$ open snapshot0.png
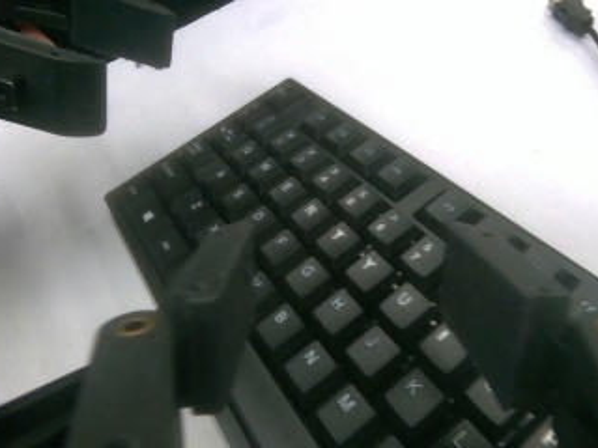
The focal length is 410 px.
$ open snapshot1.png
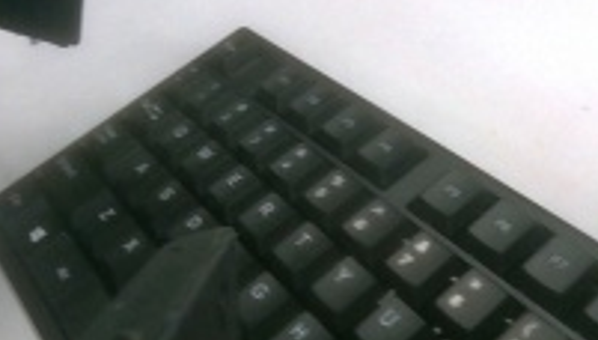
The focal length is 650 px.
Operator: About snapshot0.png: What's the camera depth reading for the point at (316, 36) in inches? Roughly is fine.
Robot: Depth: 12 inches.
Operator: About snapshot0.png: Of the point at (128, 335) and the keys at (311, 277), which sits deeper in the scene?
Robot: The keys at (311, 277), I'd say.
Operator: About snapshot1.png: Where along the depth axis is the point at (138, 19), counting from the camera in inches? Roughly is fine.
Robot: The point at (138, 19) sits about 14 inches away.
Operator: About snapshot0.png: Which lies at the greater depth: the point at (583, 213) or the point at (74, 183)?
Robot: The point at (74, 183) is the more distant one.
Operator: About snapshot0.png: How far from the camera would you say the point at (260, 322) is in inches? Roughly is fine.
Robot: Looks like 6 inches.
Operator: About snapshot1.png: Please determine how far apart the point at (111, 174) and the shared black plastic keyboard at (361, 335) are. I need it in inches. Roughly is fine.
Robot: I'd say 5 inches.
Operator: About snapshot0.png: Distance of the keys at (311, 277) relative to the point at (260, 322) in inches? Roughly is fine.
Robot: approx 1 inch
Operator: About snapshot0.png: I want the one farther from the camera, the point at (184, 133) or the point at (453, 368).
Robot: The point at (184, 133) is further.
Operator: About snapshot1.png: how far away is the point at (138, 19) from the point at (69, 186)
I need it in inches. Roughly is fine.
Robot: Around 5 inches, point to point.
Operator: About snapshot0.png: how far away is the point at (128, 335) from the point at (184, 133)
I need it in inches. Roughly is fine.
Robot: Close to 9 inches.
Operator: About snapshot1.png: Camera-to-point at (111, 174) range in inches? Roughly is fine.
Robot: About 9 inches.
